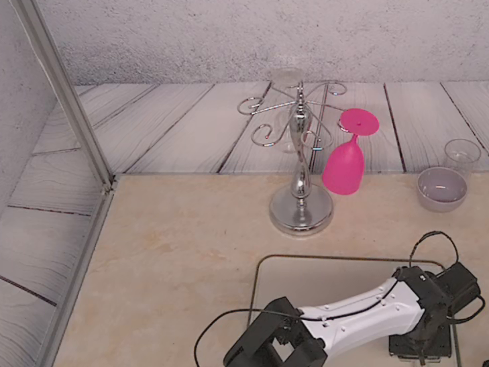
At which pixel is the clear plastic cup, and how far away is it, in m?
(463, 153), 1.217 m
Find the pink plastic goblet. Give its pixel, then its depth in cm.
(343, 173), 103.5 cm
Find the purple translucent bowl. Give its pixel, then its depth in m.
(441, 188), 1.167 m
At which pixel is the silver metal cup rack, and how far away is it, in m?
(303, 207), 1.152 m
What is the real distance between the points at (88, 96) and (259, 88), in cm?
37.1
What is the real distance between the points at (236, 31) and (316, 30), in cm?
15.8
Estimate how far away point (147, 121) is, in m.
1.16
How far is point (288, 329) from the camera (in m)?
0.60
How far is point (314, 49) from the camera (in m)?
1.03
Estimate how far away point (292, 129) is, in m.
0.97
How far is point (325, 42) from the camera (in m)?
1.01
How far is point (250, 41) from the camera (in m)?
1.01
